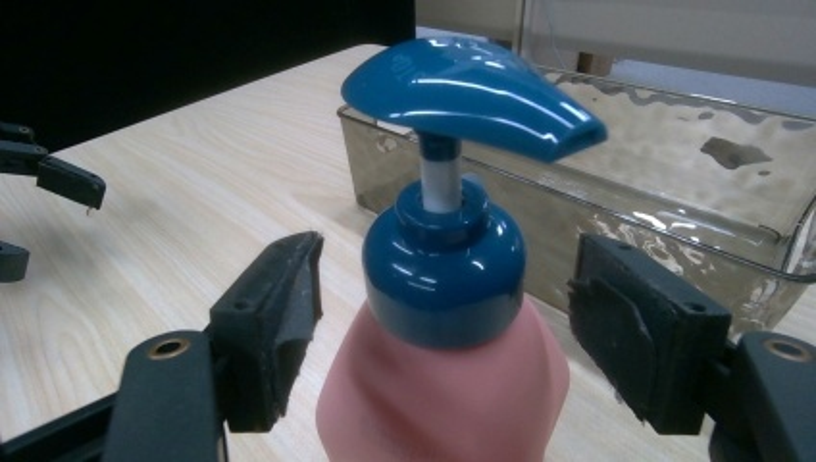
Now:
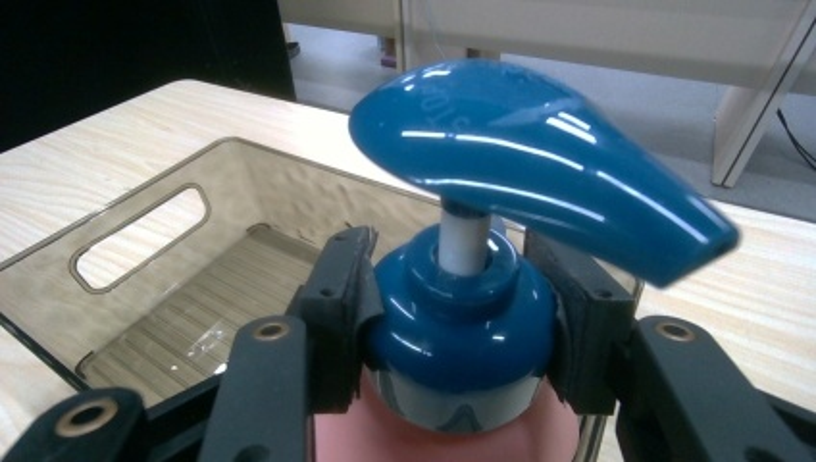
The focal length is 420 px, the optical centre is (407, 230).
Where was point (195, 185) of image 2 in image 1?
hidden
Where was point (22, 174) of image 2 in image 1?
[268, 97]
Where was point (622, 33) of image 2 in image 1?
[761, 40]
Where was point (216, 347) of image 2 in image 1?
hidden
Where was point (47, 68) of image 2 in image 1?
[234, 44]
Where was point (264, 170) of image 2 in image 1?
hidden
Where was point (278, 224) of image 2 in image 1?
hidden
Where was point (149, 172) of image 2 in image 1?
hidden
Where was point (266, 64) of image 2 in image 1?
hidden
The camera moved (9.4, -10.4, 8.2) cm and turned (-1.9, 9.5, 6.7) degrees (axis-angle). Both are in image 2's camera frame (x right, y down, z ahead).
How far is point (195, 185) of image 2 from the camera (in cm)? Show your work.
In image 1: hidden, so can't triangulate
Depth ≈ 26.9 cm
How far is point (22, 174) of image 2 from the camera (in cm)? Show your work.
In image 1: (268, 97)
Lens distortion: small
Corrected for the turn = (268, 97) rotated by (1.9, -9.5, -6.7) degrees = (166, 94)
Parallax in x = 166 − 22 = 144 px
Pixels from centre = 166 − 407 = -241 px
Depth = (focal length × move right − pixels from centre × move ahead) ÷ parallax = (420 × 9.4 − (-241) × 8.2) ÷ 144 = (3948 − (-1976.2)) ÷ 144 = 5924.2 ÷ 144 = 41.1 cm
